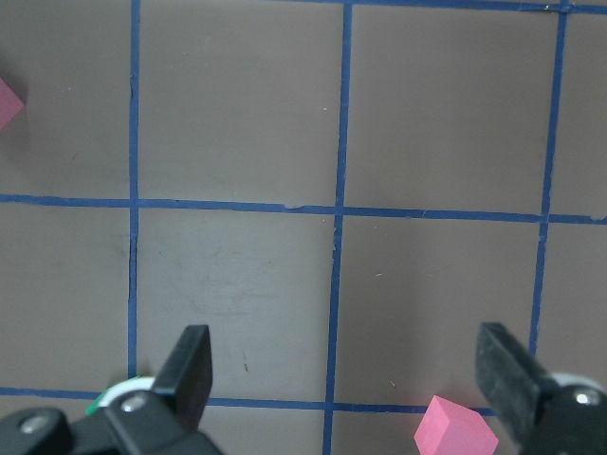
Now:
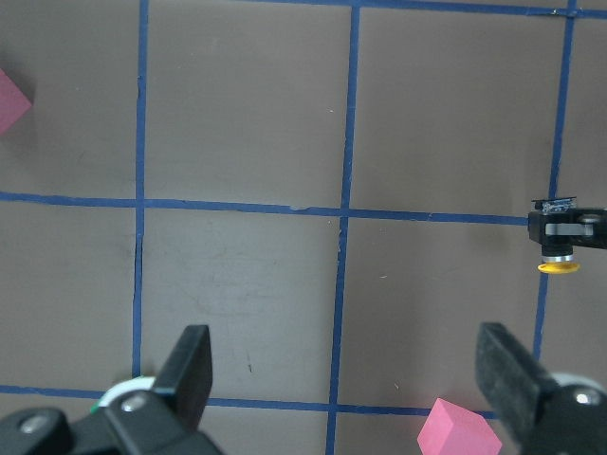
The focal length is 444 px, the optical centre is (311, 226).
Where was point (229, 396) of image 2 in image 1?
[225, 396]
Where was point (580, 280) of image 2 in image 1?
[576, 275]
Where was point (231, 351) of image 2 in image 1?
[227, 350]
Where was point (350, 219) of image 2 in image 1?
[345, 217]
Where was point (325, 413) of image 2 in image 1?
[322, 412]
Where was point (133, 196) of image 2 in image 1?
[127, 196]
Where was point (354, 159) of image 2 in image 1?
[348, 157]
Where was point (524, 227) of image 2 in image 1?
[519, 223]
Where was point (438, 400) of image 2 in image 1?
[435, 397]
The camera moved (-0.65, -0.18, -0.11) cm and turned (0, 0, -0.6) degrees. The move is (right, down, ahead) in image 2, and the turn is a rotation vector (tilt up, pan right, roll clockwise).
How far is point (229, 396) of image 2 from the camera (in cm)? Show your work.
Match in image 1: (225, 396)
Lens distortion: small
With the camera's turn undone = (225, 396) rotated by (0, 0, 0.6) degrees = (223, 395)
Parallax in x = 223 - 229 = -6 px, too small to triangulate
Depth: about 53.3 cm
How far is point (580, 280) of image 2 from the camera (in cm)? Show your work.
Match in image 1: (576, 275)
Lens distortion: small
With the camera's turn undone = (576, 275) rotated by (0, 0, 0.6) degrees = (575, 278)
Parallax in x = 575 - 580 = -5 px, too small to triangulate
Depth: about 52.0 cm
